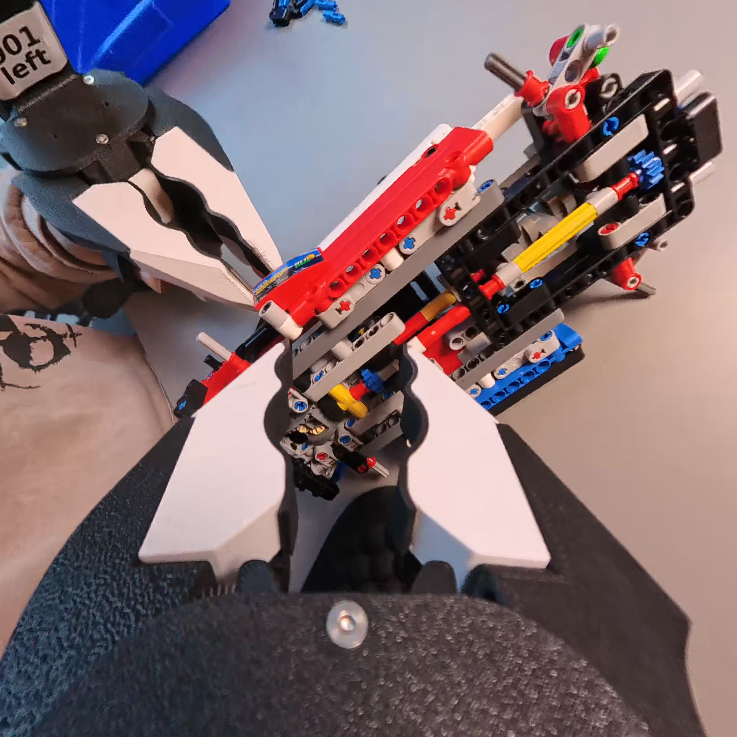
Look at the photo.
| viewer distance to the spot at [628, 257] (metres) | 0.145 |
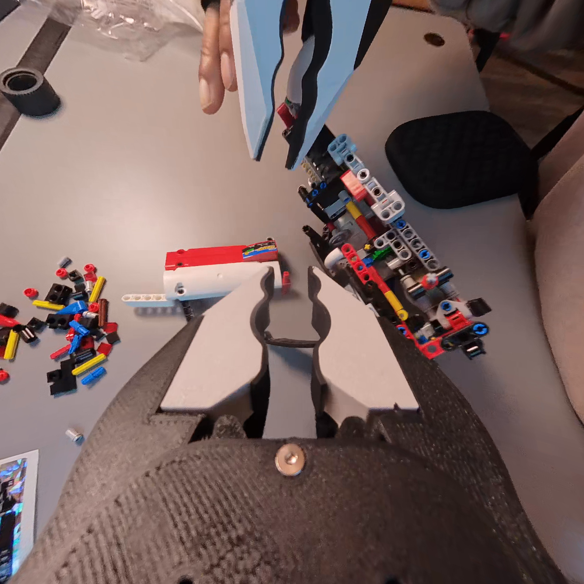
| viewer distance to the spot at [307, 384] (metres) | 0.208 |
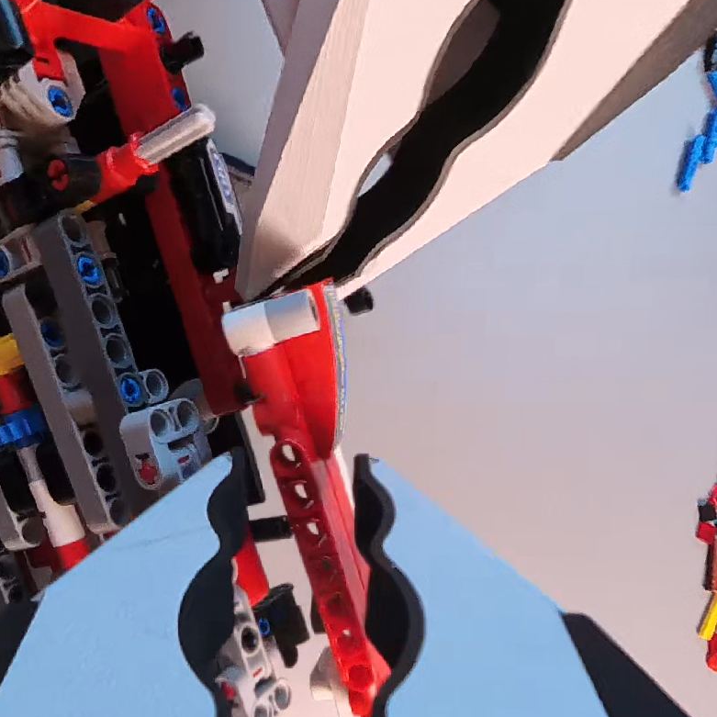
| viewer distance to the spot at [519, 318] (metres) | 0.311 |
